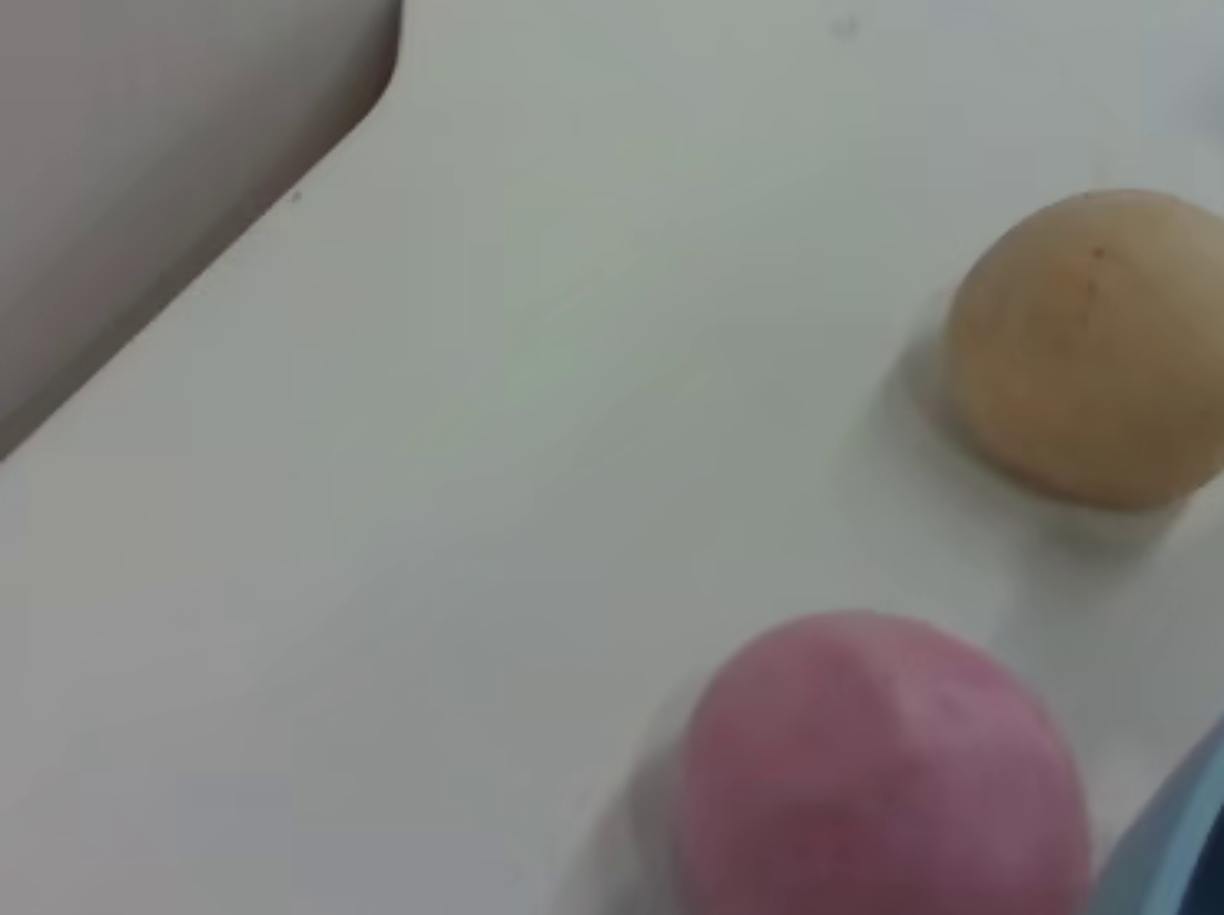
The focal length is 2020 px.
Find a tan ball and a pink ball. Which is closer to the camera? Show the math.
Tan ball: at (1126, 336), depth: about 36.5 cm
Pink ball: at (884, 833), depth: about 30.1 cm
Depths: 30.1 < 36.5
Answer: pink ball
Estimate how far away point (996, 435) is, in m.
0.386
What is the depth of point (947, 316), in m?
0.398
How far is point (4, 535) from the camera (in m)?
0.385
